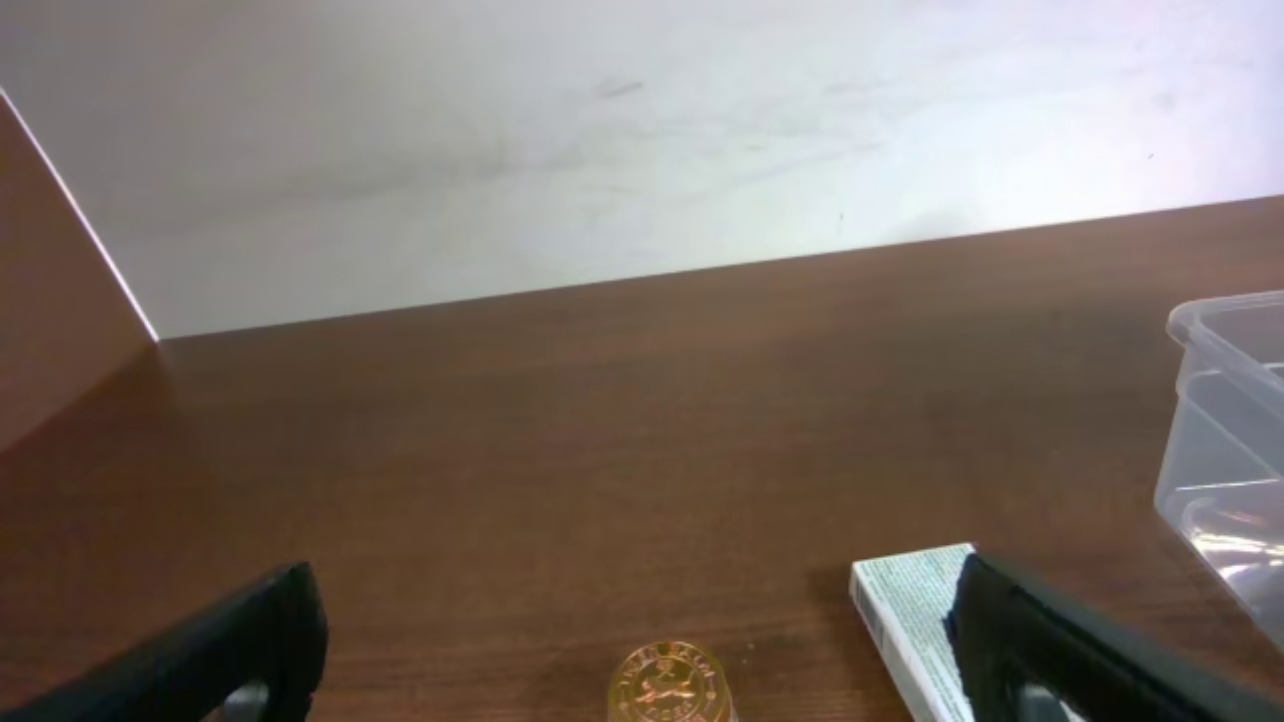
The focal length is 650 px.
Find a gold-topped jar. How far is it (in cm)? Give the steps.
Location: (669, 688)
Edge pixels: (610, 681), (727, 681)
Apparent span = 727 − 610 = 117 px
Actual span ≈ 3.7 cm
Depth = focal length × actual span ÷ apparent span = 650 × 3.7 ÷ 117 = 20.6 cm
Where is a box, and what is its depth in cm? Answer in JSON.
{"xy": [913, 626], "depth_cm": 23.8}
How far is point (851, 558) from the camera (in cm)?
30.3
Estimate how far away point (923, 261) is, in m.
0.561
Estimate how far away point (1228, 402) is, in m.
0.240
